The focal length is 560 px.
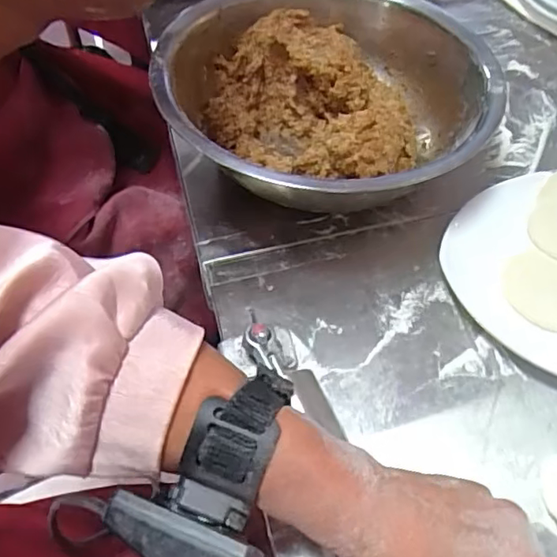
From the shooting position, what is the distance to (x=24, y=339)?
0.236 m

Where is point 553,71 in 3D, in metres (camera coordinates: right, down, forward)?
(0.317, -0.239, 0.607)

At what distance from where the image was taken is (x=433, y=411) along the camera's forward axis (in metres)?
0.372

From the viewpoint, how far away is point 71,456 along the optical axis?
0.850 feet

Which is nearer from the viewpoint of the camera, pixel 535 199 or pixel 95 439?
pixel 95 439

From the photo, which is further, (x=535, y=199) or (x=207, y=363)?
(x=535, y=199)

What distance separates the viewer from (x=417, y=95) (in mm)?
544

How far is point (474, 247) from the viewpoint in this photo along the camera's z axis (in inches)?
17.04

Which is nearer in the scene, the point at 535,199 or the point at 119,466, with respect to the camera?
the point at 119,466

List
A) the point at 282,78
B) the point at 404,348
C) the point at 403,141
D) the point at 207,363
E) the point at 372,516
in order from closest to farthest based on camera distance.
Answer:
1. the point at 372,516
2. the point at 207,363
3. the point at 404,348
4. the point at 403,141
5. the point at 282,78

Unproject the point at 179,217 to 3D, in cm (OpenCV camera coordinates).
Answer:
(-10.0, -6.5, 58.7)

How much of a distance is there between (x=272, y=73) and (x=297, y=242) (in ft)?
0.554

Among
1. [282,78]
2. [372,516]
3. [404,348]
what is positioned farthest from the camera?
[282,78]

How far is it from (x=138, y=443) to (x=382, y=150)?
0.276 m

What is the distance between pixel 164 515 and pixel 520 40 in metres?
0.639

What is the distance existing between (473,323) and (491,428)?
7.9 centimetres

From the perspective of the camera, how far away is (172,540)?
25.3cm

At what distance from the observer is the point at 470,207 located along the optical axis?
0.452 meters

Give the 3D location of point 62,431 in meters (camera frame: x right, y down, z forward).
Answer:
(-0.091, 0.064, 0.254)

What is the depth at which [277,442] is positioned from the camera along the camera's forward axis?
9.52 inches

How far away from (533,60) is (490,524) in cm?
55.6

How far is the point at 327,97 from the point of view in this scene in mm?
478
